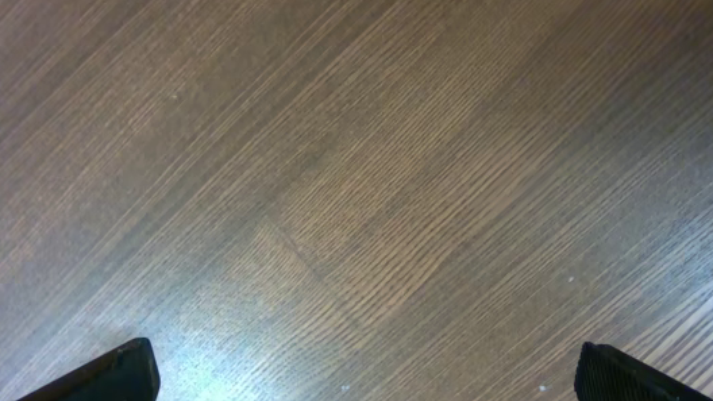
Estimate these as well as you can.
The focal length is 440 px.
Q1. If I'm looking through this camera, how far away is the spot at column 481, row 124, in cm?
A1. 26.9 centimeters

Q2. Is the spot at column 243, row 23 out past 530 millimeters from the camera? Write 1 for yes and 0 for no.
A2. 0

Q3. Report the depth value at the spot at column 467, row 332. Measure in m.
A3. 0.265 meters

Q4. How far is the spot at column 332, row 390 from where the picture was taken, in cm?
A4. 27.7 centimeters

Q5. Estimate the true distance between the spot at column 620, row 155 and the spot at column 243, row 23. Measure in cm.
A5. 25.6 centimeters

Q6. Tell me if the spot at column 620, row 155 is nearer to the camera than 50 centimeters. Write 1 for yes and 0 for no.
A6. 1

